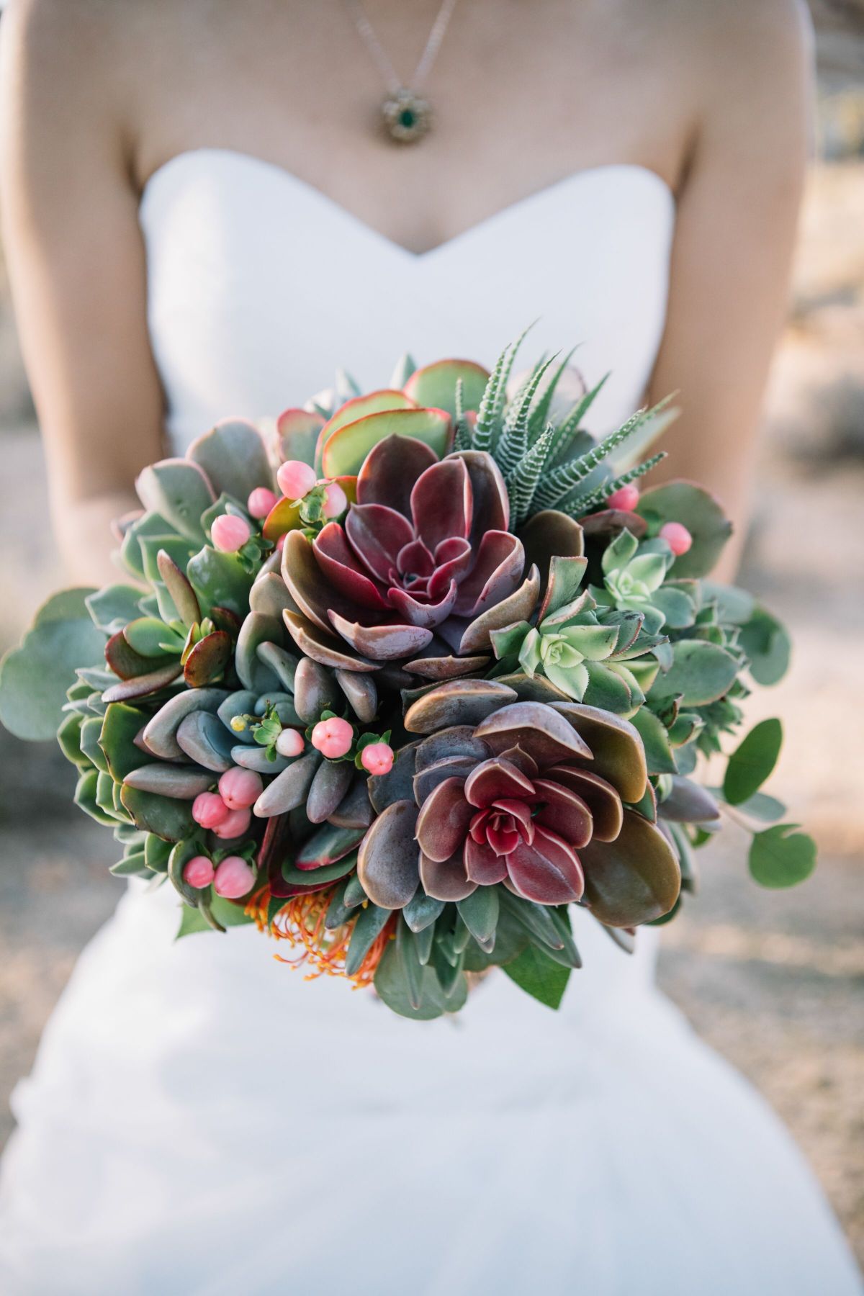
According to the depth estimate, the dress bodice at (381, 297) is eighty-four centimetres from the camera.
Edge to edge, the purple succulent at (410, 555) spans nine centimetres.
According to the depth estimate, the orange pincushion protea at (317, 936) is fifty-five centimetres from the camera.
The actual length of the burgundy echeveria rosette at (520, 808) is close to eleven centimetres.
